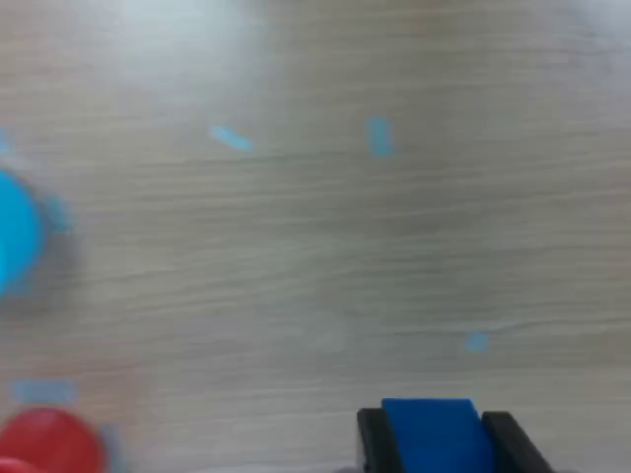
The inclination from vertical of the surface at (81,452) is 3 deg.
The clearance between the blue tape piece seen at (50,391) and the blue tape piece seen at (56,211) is 11 centimeters.
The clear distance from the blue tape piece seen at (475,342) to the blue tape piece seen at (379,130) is 13 centimeters.
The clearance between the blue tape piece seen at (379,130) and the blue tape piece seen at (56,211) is 20 centimeters.
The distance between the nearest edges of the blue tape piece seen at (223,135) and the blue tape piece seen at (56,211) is 11 centimeters.
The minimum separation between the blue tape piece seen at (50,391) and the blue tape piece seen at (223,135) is 20 centimeters.
